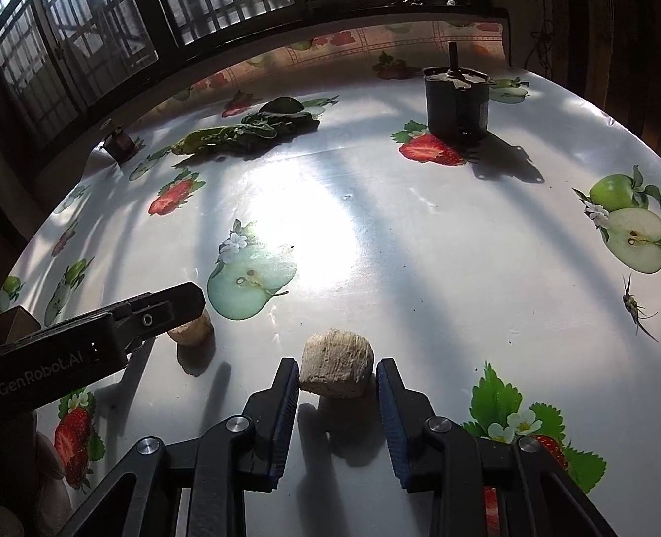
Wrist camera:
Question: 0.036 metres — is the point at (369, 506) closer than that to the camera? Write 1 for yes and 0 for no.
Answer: 0

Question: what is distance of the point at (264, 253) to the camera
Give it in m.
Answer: It's roughly 0.191 metres from the lens.

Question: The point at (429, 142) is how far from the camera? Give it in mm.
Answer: That's 240 millimetres.

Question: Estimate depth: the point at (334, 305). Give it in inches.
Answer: 6.0 inches.

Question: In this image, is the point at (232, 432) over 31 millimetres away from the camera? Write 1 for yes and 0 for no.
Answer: 1

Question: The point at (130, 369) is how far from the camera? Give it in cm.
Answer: Its depth is about 15.5 centimetres.

